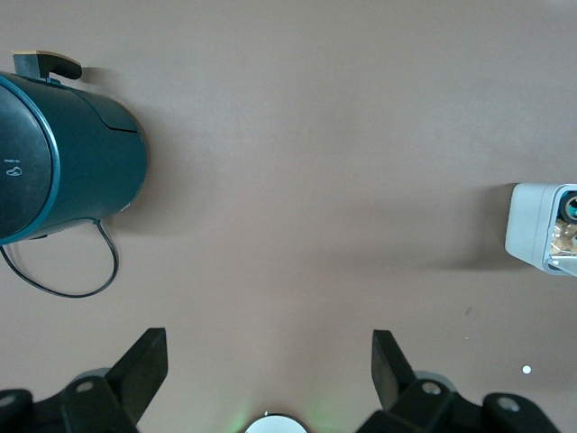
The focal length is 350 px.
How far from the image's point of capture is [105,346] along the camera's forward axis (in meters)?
0.73

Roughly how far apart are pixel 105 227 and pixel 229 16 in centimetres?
45.8

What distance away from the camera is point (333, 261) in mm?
693

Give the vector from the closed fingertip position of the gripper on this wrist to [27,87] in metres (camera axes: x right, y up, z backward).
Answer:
(-0.308, 0.223, -0.254)

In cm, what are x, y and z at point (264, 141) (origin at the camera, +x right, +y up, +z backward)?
(-5.0, 14.8, -65.2)

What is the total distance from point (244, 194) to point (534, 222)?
20.18 inches

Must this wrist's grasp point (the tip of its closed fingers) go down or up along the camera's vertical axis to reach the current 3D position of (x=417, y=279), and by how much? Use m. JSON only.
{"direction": "down", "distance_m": 0.056}

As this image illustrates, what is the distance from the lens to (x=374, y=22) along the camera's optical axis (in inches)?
24.19

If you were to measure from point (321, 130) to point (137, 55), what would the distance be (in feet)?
1.18

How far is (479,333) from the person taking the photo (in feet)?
2.36

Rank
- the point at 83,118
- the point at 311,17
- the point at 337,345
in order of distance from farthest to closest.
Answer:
the point at 337,345 > the point at 311,17 > the point at 83,118

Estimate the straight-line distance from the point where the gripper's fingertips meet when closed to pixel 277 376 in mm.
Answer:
634

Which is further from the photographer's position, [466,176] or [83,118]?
[466,176]

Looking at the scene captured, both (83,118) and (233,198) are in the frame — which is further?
(233,198)

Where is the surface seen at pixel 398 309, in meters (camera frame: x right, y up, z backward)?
(0.219, -0.182, -0.711)

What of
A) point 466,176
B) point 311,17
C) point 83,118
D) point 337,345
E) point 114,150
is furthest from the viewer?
point 337,345

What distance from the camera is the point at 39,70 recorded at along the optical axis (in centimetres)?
50.3

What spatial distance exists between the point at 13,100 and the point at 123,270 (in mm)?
381

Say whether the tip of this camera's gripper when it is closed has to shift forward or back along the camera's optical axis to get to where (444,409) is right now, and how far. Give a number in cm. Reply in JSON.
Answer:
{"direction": "back", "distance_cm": 6.9}

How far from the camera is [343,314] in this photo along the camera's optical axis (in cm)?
71.3

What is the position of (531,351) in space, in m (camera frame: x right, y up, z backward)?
(0.504, -0.275, -0.727)

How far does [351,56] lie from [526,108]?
339mm

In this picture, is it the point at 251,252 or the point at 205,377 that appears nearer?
the point at 251,252

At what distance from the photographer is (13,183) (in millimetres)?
413

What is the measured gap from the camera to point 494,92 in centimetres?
63.5

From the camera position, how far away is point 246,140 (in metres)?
0.65

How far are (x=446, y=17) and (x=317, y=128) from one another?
0.30 metres
